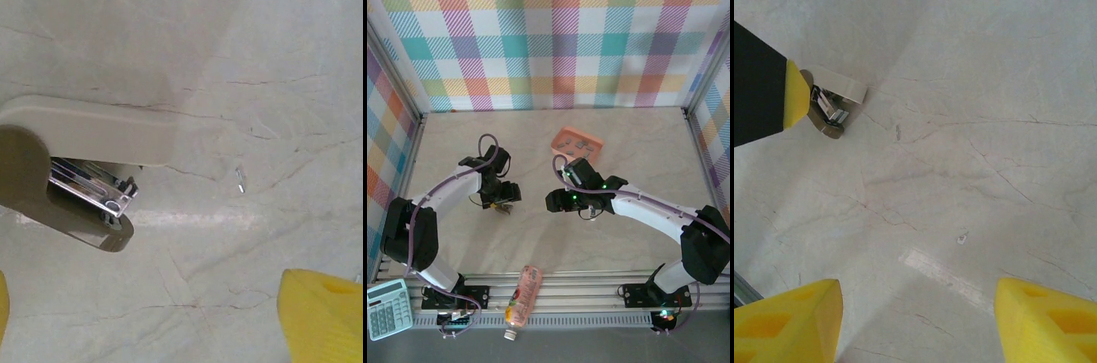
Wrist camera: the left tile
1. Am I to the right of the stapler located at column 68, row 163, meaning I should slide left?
Yes.
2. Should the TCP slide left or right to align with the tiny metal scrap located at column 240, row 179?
Right.
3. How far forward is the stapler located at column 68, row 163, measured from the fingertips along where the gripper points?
About 4.6 cm.
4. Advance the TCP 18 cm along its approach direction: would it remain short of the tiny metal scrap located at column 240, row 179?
No.
